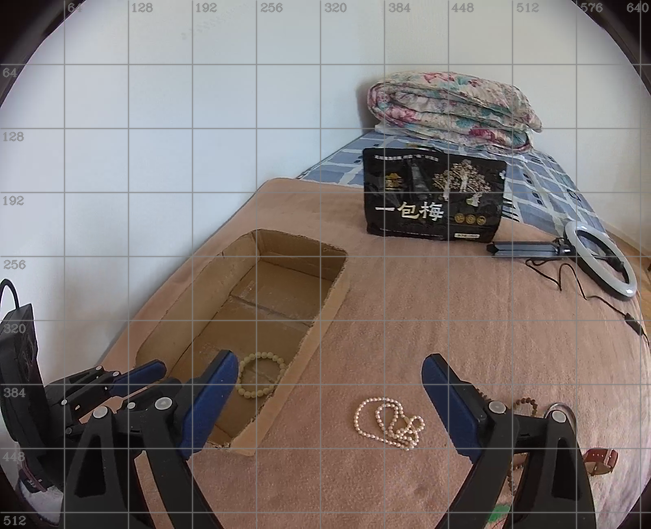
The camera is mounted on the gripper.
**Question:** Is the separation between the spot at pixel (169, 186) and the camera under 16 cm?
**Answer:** no

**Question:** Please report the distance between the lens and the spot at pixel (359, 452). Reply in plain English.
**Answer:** About 19.9 cm.

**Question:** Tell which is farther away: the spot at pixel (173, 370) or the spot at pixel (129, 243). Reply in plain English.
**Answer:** The farther one is the spot at pixel (129, 243).

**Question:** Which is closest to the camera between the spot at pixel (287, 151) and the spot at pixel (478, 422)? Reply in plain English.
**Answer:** It's the spot at pixel (478, 422).

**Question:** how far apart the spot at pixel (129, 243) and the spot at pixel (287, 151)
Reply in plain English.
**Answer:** ~47.9 cm

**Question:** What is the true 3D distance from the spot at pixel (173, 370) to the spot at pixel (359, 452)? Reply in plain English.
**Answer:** That's roughly 24.8 cm.

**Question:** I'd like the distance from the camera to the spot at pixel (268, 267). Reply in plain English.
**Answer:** The depth is 38.1 cm.

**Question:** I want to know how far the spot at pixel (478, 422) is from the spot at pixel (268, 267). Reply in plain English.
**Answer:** Straight line: 35.6 cm.

